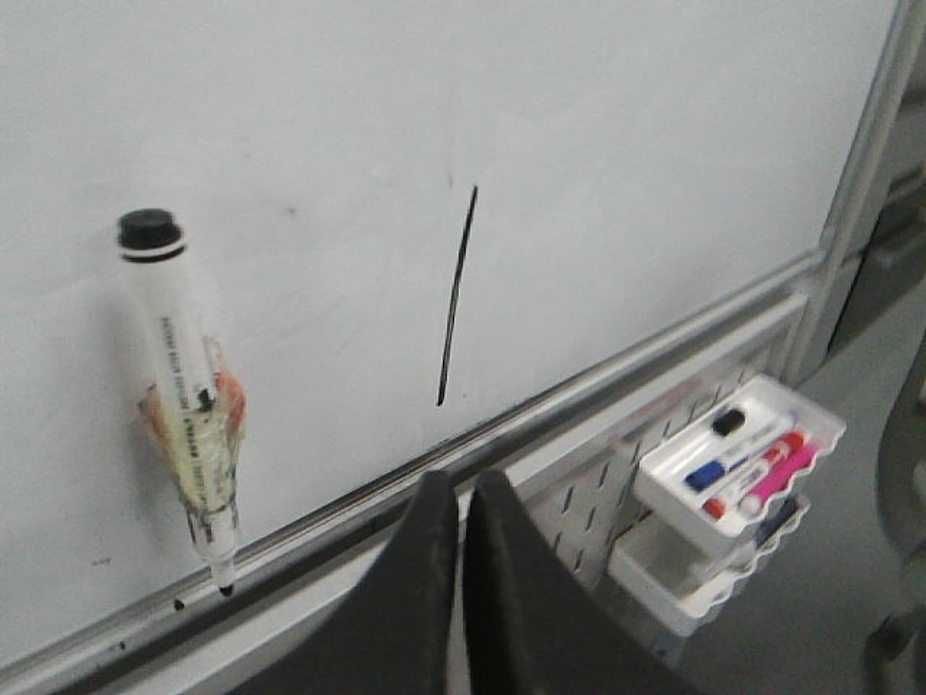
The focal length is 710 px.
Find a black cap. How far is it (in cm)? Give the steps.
Position in the image: (149, 230)
Opposite edges: (151, 209), (151, 261)
Apparent span = 261 - 209 = 52 px
Real span ~ 1.3 cm
Depth = focal length * real span / apparent span = 710 * 1.3 / 52 = 17.8 cm
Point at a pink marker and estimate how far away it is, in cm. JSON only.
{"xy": [779, 477], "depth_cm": 55.6}
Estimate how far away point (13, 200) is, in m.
0.163
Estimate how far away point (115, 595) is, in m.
0.234
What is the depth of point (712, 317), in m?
0.501
